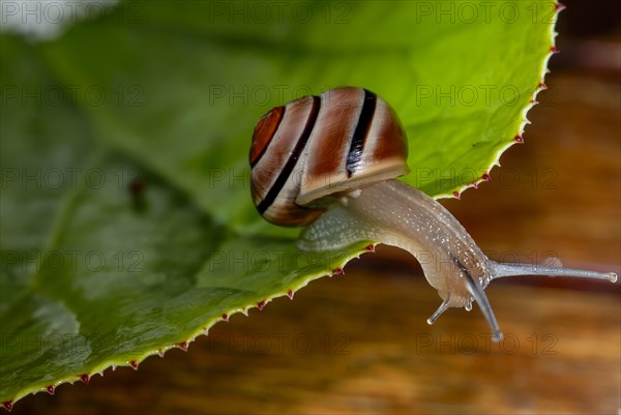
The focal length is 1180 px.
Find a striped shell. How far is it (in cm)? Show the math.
Location: (322, 151)
Endpoints: (252, 188), (394, 116)
Apparent size = √((394 − 252)² + (188 − 116)²) = 159 px
Actual size ≈ 1.9 cm
Distance = focal length × actual size ÷ apparent size = 1180 × 1.9 ÷ 159 = 14.1 cm
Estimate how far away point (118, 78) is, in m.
0.168
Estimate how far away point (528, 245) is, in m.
0.164
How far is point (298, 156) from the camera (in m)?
0.141
